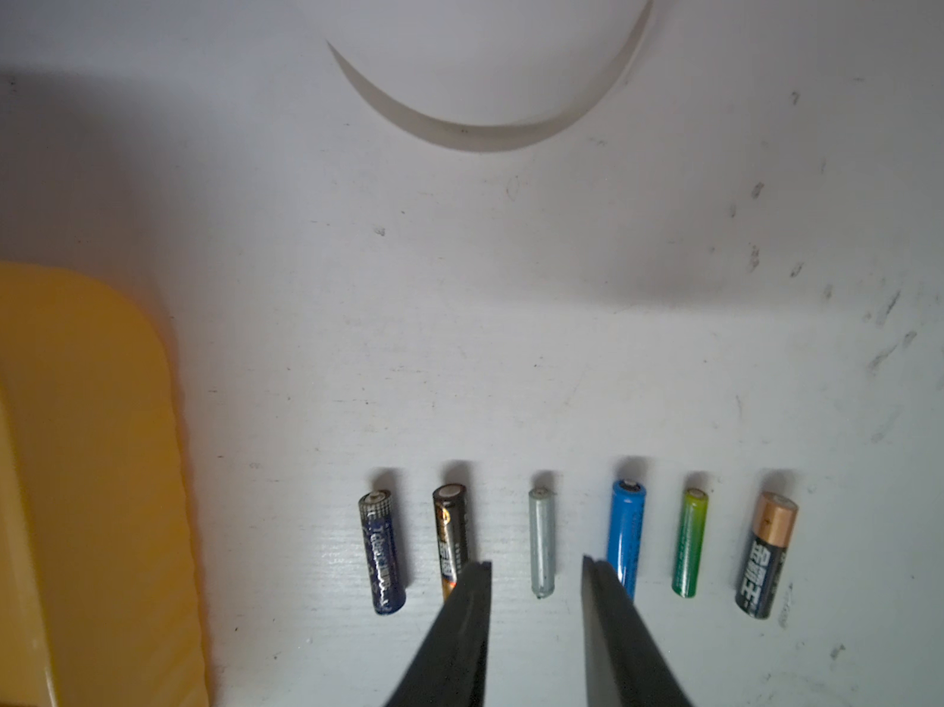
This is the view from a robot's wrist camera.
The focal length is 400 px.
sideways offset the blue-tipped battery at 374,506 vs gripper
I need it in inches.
2.6 in left
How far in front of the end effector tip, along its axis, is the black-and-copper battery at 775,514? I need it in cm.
~5.9 cm
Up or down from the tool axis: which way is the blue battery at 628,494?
down
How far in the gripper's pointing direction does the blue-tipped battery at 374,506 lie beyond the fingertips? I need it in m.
~0.057 m
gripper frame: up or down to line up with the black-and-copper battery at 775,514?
down
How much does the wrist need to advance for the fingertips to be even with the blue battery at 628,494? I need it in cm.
~6.1 cm
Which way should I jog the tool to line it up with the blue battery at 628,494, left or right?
right
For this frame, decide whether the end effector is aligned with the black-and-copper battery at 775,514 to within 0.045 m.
nope
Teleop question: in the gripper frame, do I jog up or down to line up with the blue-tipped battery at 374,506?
down
